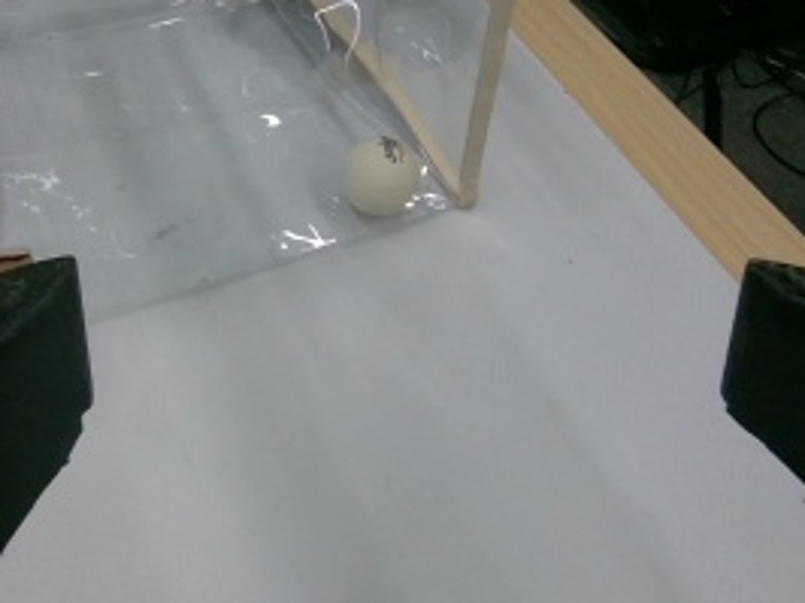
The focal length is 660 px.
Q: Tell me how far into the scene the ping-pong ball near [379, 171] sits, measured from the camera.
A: The camera is 0.323 meters from the ping-pong ball near [379, 171].
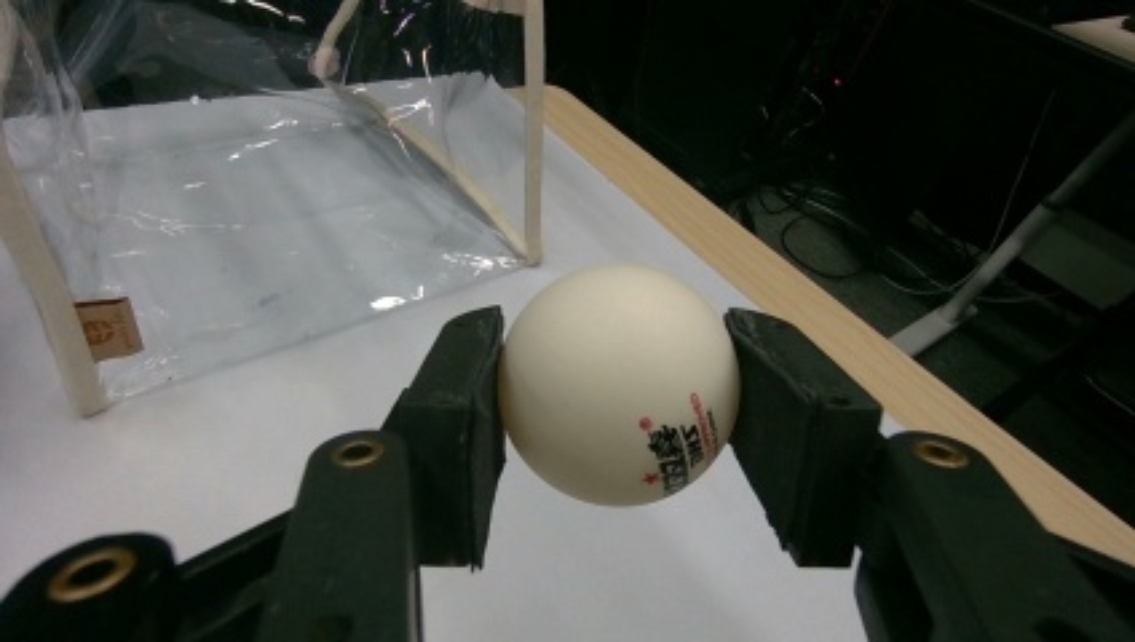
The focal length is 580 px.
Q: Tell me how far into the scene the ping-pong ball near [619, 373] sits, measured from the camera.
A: The camera is 0.081 meters from the ping-pong ball near [619, 373].
